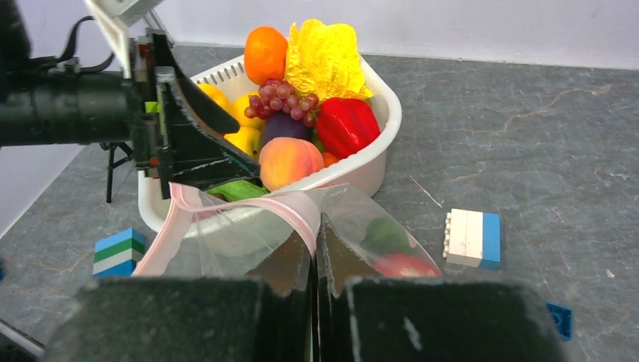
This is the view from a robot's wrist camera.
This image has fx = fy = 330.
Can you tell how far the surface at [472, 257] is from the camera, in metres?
0.39 metres.
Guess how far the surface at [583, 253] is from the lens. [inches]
16 inches.
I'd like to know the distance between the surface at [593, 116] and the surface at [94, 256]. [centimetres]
81 centimetres.
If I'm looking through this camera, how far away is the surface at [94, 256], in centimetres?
50 centimetres.
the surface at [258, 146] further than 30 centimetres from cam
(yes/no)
Yes.
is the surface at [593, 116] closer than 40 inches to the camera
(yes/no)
Yes.
